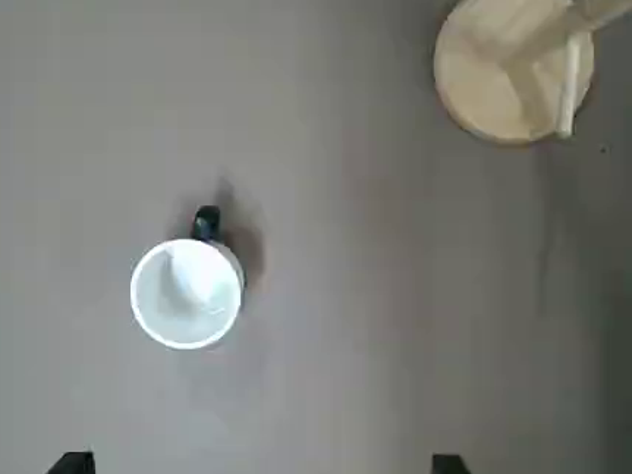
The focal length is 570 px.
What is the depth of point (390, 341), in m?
0.583
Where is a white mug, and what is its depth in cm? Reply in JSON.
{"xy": [188, 281], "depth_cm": 57.4}
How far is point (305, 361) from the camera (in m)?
0.587
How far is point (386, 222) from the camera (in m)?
0.567
